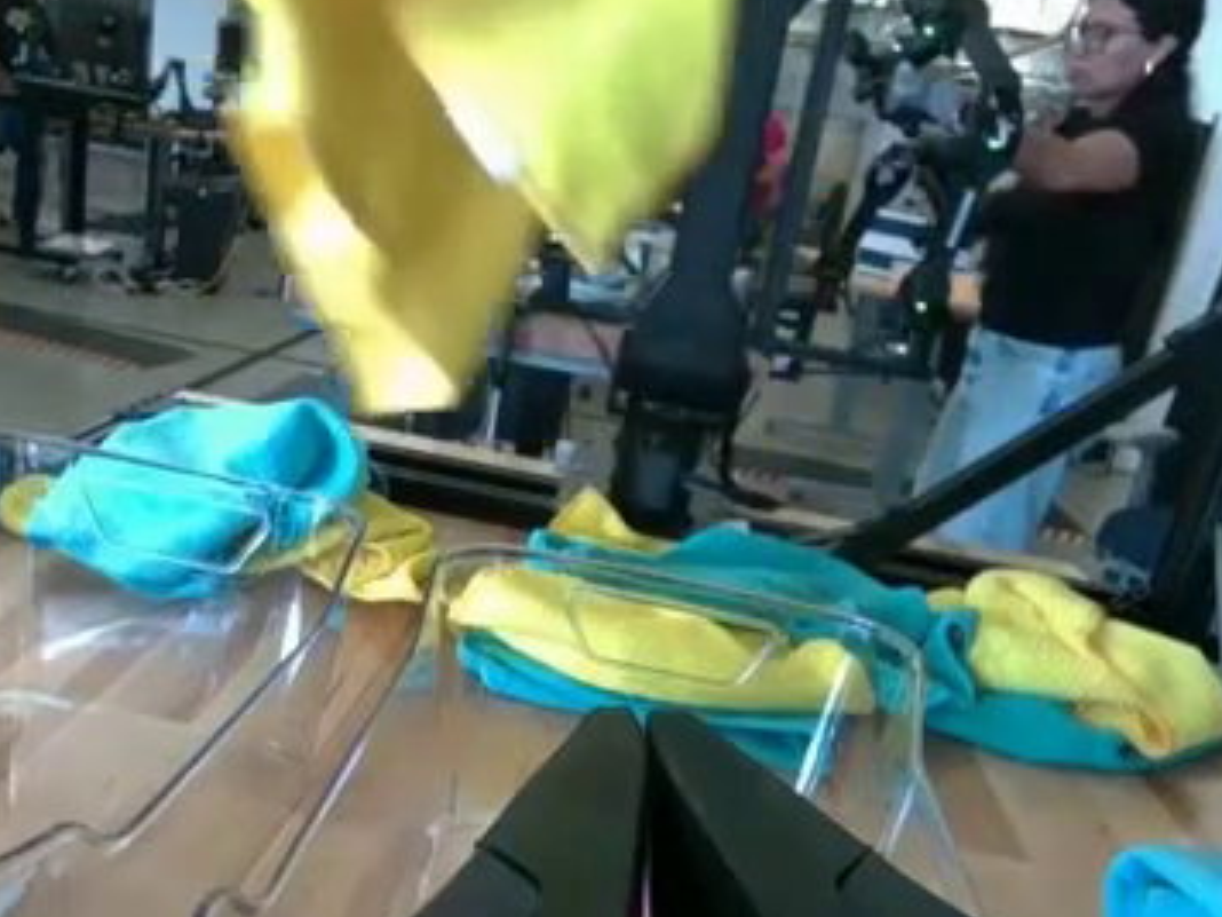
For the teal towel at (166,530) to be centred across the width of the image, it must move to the right.
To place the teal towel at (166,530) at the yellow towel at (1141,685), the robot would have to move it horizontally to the right in the image.
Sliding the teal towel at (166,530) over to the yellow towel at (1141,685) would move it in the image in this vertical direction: down.
